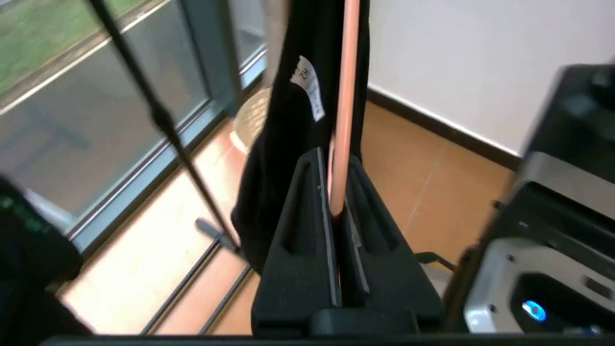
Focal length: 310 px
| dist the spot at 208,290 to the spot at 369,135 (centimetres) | 91.5 |
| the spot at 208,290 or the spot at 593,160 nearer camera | spot at 593,160 |
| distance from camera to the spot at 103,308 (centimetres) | 101.5 |
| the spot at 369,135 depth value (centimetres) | 141.6 |
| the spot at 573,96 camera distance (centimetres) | 44.2 |
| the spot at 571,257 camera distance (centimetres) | 35.4 |
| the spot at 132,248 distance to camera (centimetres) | 111.3 |
